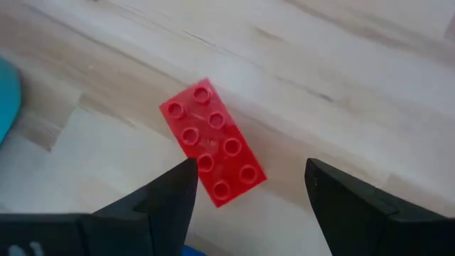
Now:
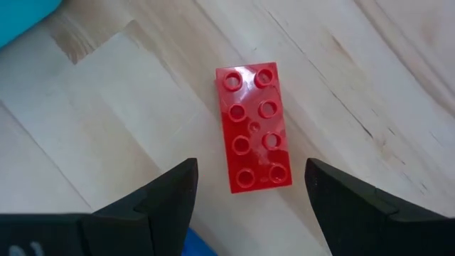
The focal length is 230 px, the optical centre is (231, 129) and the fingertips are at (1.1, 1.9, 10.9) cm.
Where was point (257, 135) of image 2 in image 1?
[216, 148]
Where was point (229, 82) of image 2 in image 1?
[175, 113]
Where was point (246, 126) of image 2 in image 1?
[203, 144]
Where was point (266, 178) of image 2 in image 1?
[240, 183]
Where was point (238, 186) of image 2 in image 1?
[219, 200]
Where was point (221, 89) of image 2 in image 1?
[170, 122]
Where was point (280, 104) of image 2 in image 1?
[225, 112]
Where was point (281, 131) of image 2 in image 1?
[236, 135]
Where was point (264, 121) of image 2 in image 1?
[217, 133]
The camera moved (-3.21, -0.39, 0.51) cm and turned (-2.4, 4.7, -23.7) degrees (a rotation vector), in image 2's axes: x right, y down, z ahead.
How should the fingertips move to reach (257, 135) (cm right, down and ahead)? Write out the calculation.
In image 1: (216, 148)
Lens distortion: small
With the camera's turn undone = (216, 148) rotated by (2.4, -4.7, 23.7) degrees = (193, 127)
Shift in x = 193 - 257 = -64 px
Pixels from centre = 193 - 231 = -38 px
Depth = (focal length · move right - pixels from centre · move ahead) / shift = (230 · (-3.21) - (-38) · 0.51) / (-64) = (-738.3 - (-19.38)) / (-64) = -718.92 / (-64) = 11.2 cm
Right of the camera = (x - centre x) · depth / focal length = (257 - 231) · 11.2 / 230 = 1.3 cm
Down from the camera = (y - centre y) · depth / focal length = (135 - 129) · 11.2 / 230 = 0.3 cm
Offset = (right, down, depth) - fingertips = (1.3, 0.3, 11.2) - (1.1, 1.9, 10.9) = (0.2, -1.6, 0.3) cm
Between the fingers? maybe
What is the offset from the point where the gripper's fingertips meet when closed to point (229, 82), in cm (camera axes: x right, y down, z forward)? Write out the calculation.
In image 1: (175, 113)
Lens distortion: small
With the camera's turn undone = (175, 113) rotated by (2.4, -4.7, 23.7) degrees = (168, 77)
Shift in x = 168 - 229 = -61 px
Pixels from centre = 168 - 231 = -63 px
Depth = (focal length · move right - pixels from centre · move ahead) / shift = (230 · (-3.21) - (-63) · 0.51) / (-61) = (-738.3 - (-32.13)) / (-61) = -706.17 / (-61) = 11.6 cm
Right of the camera = (x - centre x) · depth / focal length = (229 - 231) · 11.6 / 230 = -0.1 cm
Down from the camera = (y - centre y) · depth / focal length = (82 - 129) · 11.6 / 230 = -2.4 cm
Offset = (right, down, depth) - fingertips = (-0.1, -2.4, 11.6) - (1.1, 1.9, 10.9) = (-1.2, -4.3, 0.7) cm
Between the fingers? no
